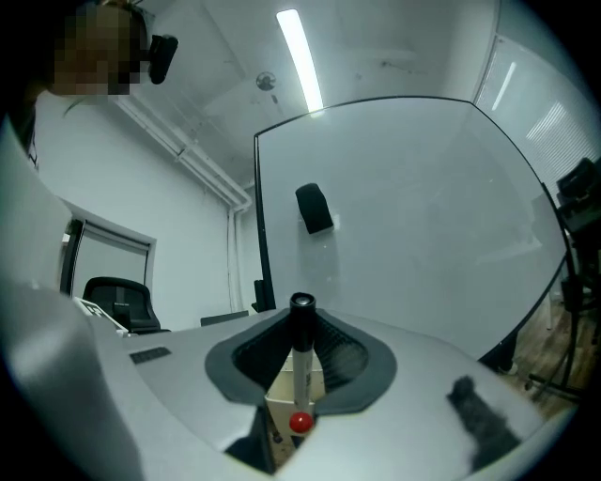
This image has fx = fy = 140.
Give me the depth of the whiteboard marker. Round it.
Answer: roughly 4 in
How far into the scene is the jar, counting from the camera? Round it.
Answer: This photo doesn't show any jar.
